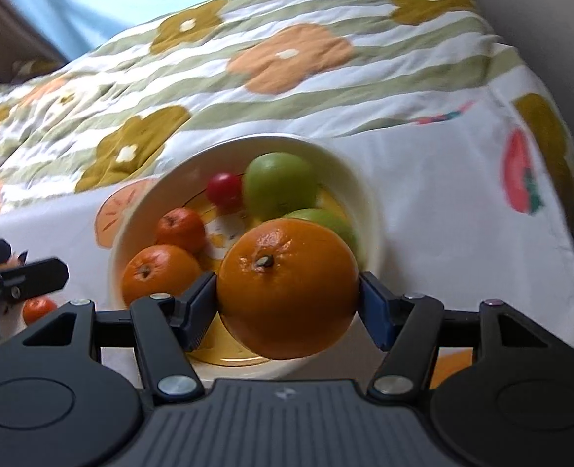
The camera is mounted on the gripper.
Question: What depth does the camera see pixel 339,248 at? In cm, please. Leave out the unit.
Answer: 12.5

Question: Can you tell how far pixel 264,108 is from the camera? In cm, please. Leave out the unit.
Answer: 66.9

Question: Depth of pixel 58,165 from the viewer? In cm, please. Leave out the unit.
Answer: 80.5

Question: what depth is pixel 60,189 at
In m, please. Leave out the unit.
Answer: 0.740

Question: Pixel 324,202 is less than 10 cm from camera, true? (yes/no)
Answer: No.

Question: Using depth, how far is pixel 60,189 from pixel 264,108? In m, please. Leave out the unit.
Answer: 0.514

